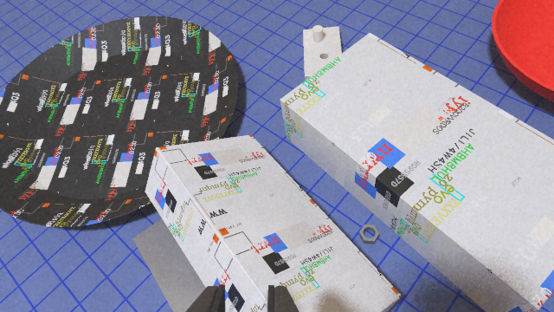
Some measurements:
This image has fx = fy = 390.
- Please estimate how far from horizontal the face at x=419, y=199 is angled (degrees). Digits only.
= 0
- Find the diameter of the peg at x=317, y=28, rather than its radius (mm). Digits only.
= 10
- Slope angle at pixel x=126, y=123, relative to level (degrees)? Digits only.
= 0
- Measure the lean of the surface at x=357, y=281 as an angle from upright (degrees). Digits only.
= 54
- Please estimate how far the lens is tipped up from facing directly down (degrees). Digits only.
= 34
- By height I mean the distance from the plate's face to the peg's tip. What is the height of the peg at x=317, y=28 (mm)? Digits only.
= 13
